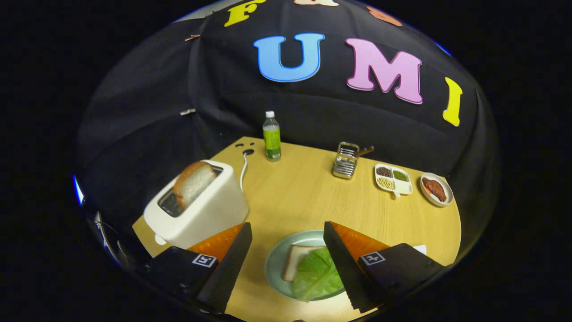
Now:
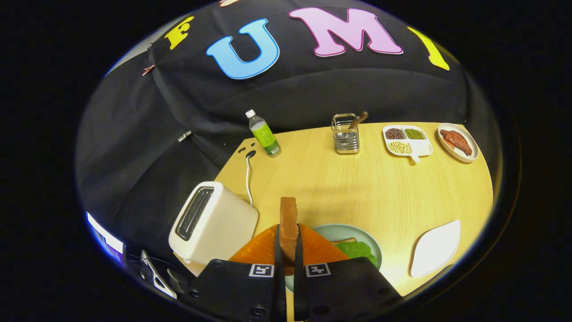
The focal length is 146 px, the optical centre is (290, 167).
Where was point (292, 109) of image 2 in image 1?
[302, 124]
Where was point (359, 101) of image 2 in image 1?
[363, 136]
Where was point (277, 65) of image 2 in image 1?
[309, 80]
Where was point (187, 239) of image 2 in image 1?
[174, 215]
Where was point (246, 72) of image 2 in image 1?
[279, 75]
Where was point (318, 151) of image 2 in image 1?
[315, 168]
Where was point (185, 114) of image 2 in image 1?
[198, 91]
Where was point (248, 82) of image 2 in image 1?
[275, 85]
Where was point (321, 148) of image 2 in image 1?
[319, 167]
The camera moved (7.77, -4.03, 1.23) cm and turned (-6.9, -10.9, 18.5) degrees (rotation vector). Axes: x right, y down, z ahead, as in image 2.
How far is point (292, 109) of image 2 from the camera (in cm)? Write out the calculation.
Same point in image 1: (302, 124)
Lens distortion: too large to triangulate
Estimated depth ≈ 57.8 cm
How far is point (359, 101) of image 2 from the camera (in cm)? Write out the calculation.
Same point in image 1: (363, 136)
Lens distortion: too large to triangulate
Estimated depth ≈ 46.8 cm
